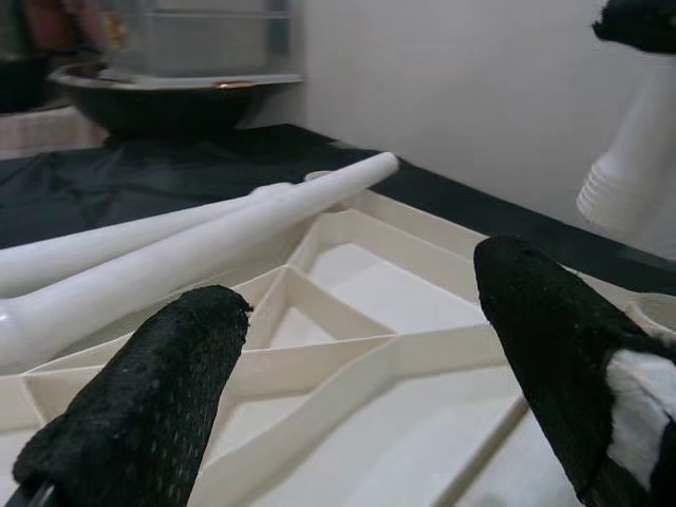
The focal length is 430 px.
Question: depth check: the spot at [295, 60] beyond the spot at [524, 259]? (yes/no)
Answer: Yes

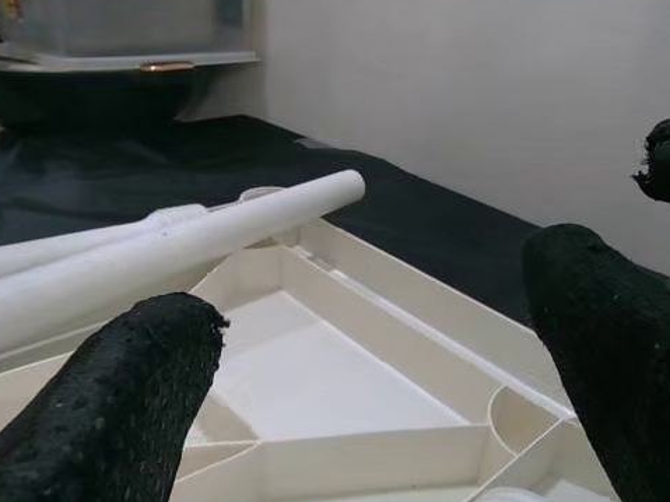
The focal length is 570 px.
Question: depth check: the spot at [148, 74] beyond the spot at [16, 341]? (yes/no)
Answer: Yes

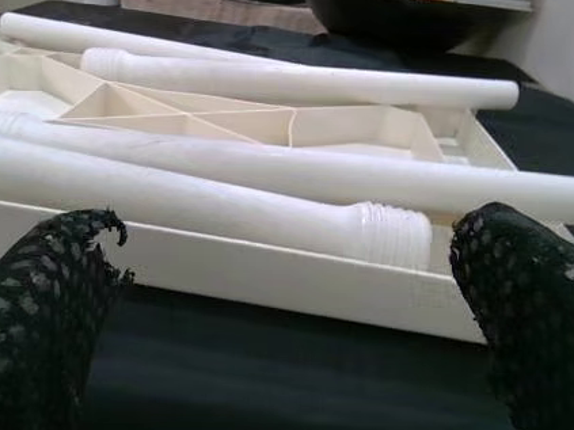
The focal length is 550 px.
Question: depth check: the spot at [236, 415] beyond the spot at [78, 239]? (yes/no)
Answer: Yes

